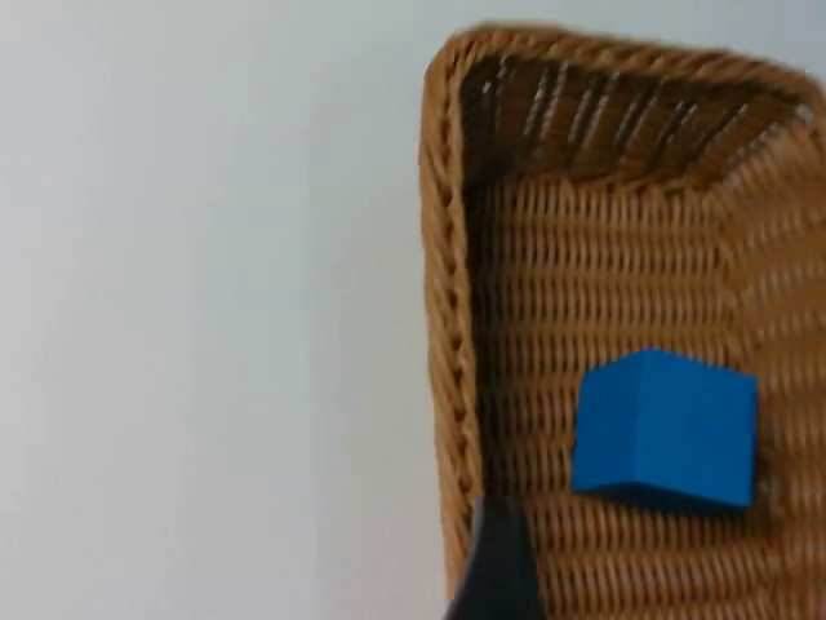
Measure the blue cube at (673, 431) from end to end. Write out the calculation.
Actual span ≈ 7.3 cm
Endpoints: (574, 425), (757, 436)
Span in pixels = √((757 - 574)² + (436 - 425)²) = 183 px
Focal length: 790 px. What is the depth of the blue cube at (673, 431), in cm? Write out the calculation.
Depth = focal length × actual span / span in pixels = 790 × 7.3 / 183 = 31.5 cm
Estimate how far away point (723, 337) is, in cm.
38.7
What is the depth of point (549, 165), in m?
0.375
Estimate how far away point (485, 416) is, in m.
0.343
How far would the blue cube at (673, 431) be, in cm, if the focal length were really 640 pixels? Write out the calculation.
Depth = focal length × actual span / span in pixels = 640 × 7.3 / 183 = 25.5 cm
